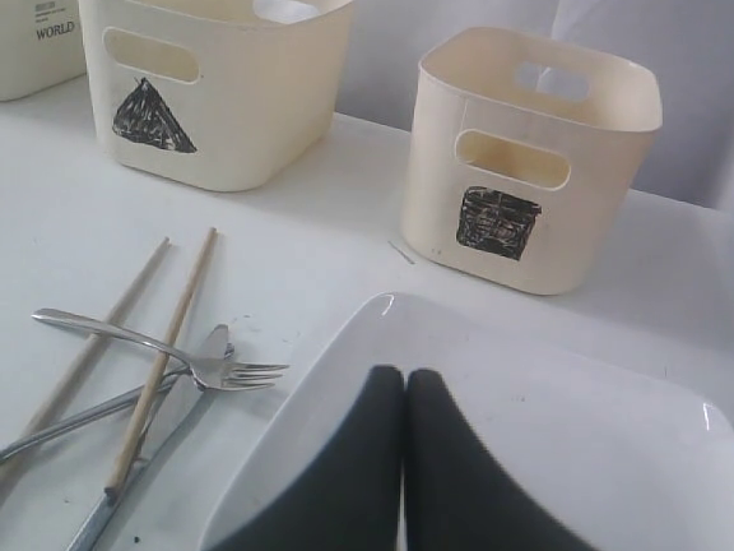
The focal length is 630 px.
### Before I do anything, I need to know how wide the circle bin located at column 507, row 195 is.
~5.9 in

